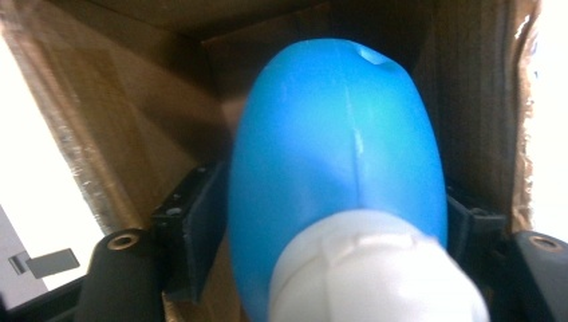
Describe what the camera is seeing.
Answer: A blue bottle with a white cap sits between two black gripper fingers, with an open cardboard box around it and bright white areas at the sides.
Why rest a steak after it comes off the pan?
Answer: Resting lets the juices settle so less runs out when you cut it.
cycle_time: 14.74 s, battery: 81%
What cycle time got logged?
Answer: The logged cycle time is 14.74 s.
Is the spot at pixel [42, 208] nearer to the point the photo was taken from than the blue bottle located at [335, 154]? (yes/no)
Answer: No
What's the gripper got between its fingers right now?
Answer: It looks to be holding a blue bottle with a white cap.
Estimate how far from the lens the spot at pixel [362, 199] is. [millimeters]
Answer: Approximately 64 millimeters
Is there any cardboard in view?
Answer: Yes, there are brown cardboard walls around the middle of the view.
